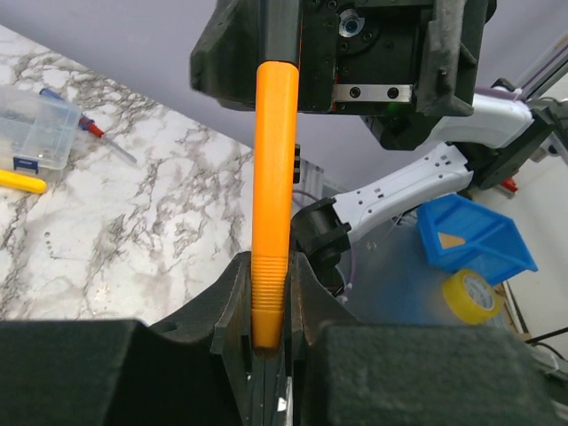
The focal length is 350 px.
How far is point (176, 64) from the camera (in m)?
0.677
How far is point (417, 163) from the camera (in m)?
0.498
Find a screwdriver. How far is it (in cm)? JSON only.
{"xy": [87, 124], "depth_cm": 56.2}
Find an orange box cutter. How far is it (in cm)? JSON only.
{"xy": [280, 17], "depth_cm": 11.9}
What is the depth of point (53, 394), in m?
0.030
